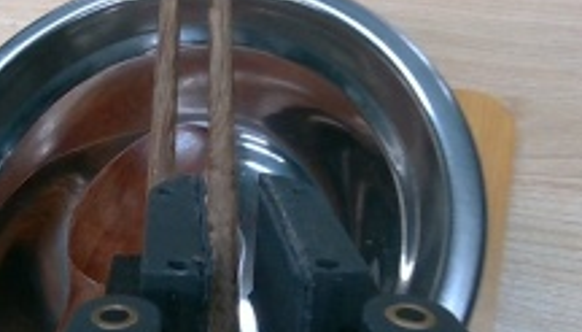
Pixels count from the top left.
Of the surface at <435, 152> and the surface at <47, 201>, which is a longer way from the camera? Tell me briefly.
The surface at <47, 201>.
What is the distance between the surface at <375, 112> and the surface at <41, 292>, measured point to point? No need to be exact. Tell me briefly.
Looks like 0.10 meters.
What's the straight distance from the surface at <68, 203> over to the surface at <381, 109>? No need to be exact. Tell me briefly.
Approximately 0.09 meters.
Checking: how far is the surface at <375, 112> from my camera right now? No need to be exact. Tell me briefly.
Approximately 0.15 meters.
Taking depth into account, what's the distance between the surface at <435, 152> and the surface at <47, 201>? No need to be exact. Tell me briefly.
~0.11 meters
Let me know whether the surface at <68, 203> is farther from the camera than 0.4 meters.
No
